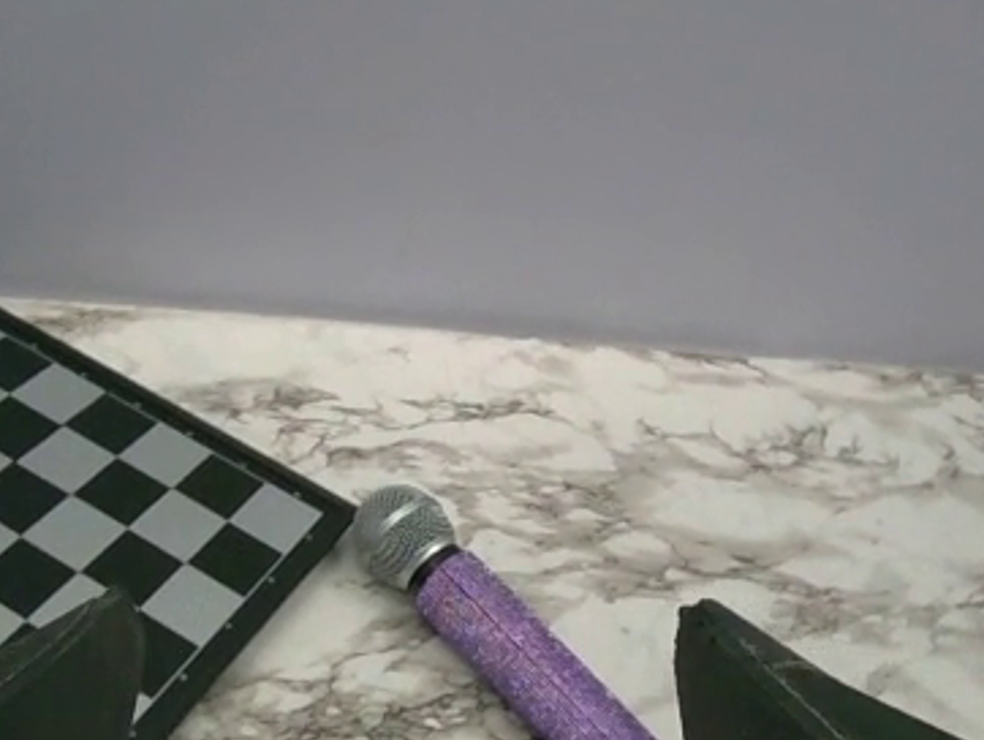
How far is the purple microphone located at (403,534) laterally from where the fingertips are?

1.7 cm left

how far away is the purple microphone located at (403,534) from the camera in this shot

54.3 cm

